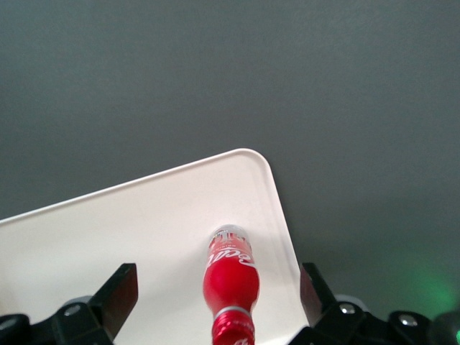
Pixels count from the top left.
Fingertips to the coke bottle, what's the distance? (Unit: cm) Answer: approximately 5.6 centimeters
